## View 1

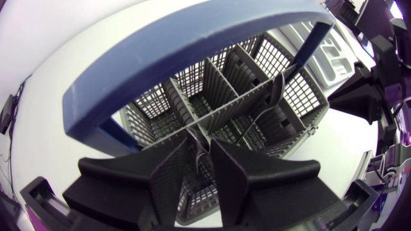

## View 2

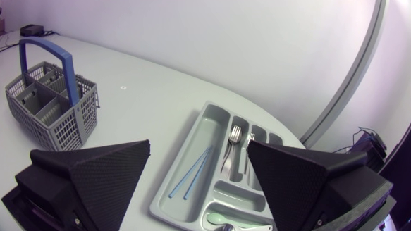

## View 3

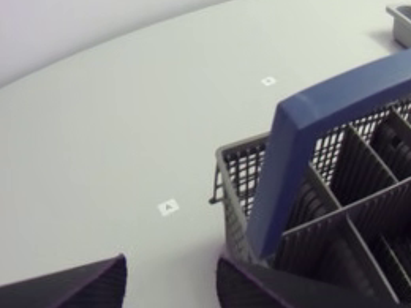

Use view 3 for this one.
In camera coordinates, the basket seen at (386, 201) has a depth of 21.7 cm.
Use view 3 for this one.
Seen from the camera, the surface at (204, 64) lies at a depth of 51.7 cm.
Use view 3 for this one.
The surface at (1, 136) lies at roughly 44.6 cm from the camera.
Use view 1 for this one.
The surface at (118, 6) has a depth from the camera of 40.3 cm.
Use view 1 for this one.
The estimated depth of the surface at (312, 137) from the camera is 23.3 cm.
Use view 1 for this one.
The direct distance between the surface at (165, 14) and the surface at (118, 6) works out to 23.2 cm.
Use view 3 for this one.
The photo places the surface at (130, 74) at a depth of 51.4 cm.
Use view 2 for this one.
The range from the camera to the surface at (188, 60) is 69.1 cm.
